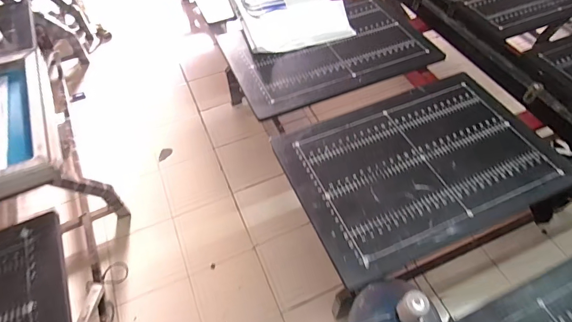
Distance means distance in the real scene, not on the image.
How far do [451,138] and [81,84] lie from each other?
8.383ft

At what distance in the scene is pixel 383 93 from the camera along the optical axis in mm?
2384

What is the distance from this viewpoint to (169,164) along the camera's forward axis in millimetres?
2034

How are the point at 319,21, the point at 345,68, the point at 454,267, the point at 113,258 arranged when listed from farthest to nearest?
the point at 113,258 → the point at 454,267 → the point at 319,21 → the point at 345,68

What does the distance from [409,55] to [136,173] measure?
5.013 ft

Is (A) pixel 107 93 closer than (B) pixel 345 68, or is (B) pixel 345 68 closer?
(B) pixel 345 68

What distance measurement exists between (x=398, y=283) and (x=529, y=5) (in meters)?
1.099

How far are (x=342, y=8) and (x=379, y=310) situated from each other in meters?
1.024

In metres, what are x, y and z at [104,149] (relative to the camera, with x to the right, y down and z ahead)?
(-1.031, -0.067, 2.030)

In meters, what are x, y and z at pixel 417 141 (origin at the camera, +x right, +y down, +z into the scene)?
(0.327, -0.048, 0.894)

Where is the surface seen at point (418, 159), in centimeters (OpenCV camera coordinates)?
(31.7, -0.4, 85.7)

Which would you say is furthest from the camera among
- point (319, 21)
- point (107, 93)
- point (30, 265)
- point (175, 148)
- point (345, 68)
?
point (107, 93)

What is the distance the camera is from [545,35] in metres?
2.278

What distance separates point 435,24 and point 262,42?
1.954 ft

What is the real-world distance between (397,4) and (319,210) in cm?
87.3

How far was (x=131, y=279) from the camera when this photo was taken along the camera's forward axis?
160.4 cm

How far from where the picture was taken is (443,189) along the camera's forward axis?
0.810m

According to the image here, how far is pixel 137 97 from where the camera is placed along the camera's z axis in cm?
238.0

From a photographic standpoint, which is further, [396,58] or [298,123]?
[298,123]

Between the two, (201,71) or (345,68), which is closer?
(345,68)

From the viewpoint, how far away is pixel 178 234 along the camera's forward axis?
176.5 cm

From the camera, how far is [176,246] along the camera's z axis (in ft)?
5.650

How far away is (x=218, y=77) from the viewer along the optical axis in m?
2.489
